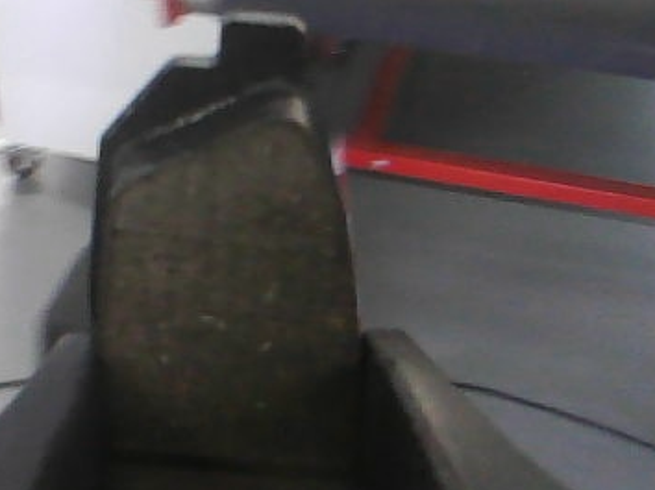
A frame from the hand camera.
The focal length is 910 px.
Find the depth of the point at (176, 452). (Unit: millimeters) 117 mm or so.
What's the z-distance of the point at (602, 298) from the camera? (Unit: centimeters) Roughly 158.1 cm.
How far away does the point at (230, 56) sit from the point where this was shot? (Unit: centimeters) About 11.9 cm.
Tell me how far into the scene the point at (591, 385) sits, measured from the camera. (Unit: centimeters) It's about 143.8 cm away.
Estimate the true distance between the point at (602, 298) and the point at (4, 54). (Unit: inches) Approximately 42.3 in.
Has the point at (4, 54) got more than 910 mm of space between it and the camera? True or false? true
